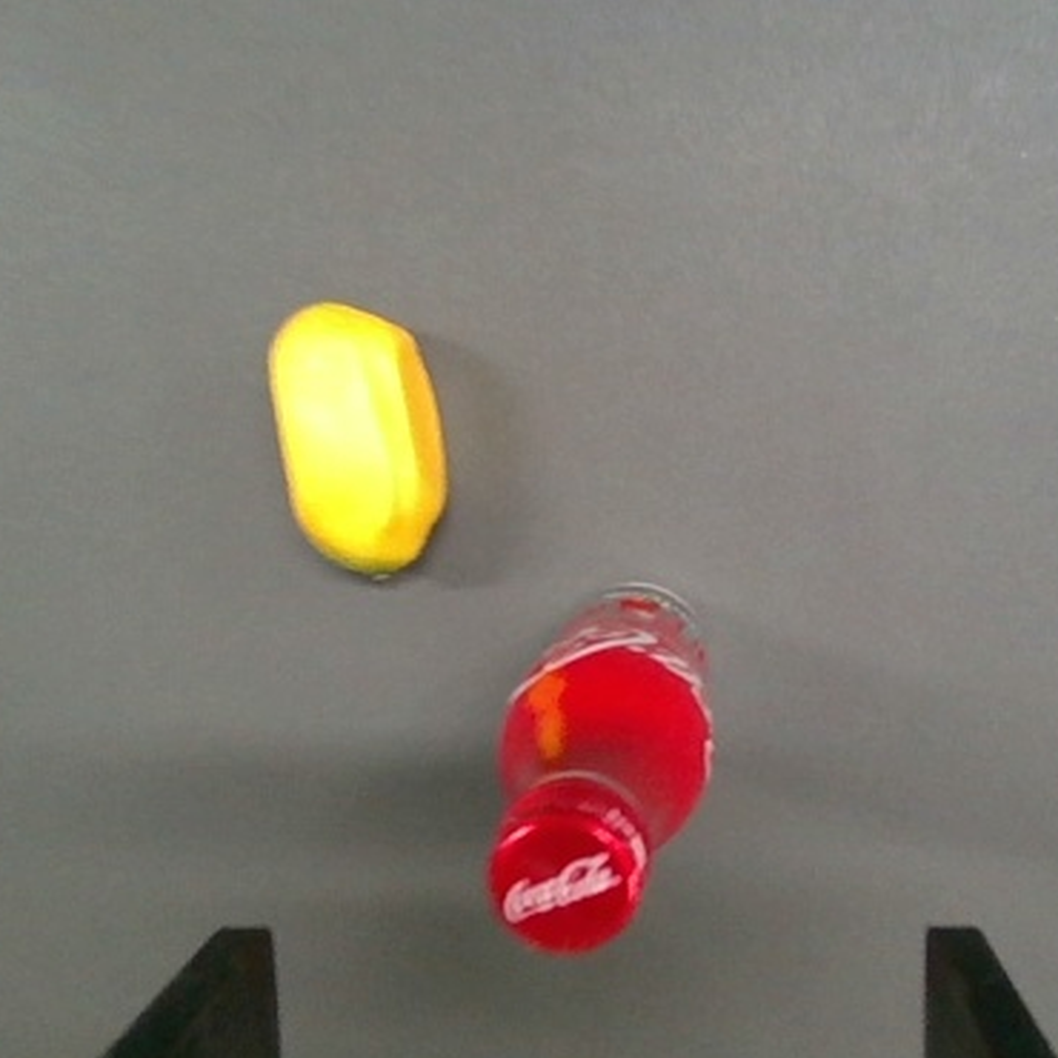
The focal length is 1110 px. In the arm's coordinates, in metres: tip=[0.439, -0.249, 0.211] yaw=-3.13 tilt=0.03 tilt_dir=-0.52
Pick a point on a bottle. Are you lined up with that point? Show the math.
Bottle: at (590, 813)
Spot straight below the gripper: (600, 880)
Offset right in the image ~ -0.002 m
Offset up in the image ~ 0.009 m
Image right, in the arm's axes = (cos(yaw), sin(yaw)) = (cos(-3.13), sin(-3.13)) = (-1.000, -0.012)
Image up, in the arm's axes = (-sin(yaw), cos(yaw)) = (0.012, -1.000)
Move = offset right * image right + offset up * image up = -0.002 * (-1.000, -0.012) + 0.009 * (0.012, -1.000) = (0.002, -0.009) m
Goal = tip + move = (0.439, -0.249) + (0.002, -0.009) = (0.441, -0.258) m
Length of the move = sqrt(0.002**2 + (-0.009)**2) = 0.009 m
Lined up (within 0.02 m)? 0.009 < 0.02, so yes
